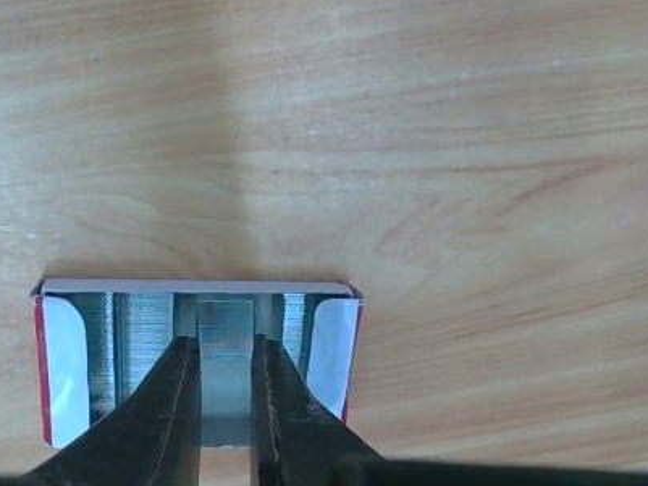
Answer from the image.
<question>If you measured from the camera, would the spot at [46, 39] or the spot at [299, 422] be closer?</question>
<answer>the spot at [299, 422]</answer>
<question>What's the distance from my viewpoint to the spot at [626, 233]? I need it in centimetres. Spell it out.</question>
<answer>seventeen centimetres</answer>
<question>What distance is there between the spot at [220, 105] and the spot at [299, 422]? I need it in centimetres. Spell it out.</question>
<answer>seven centimetres</answer>
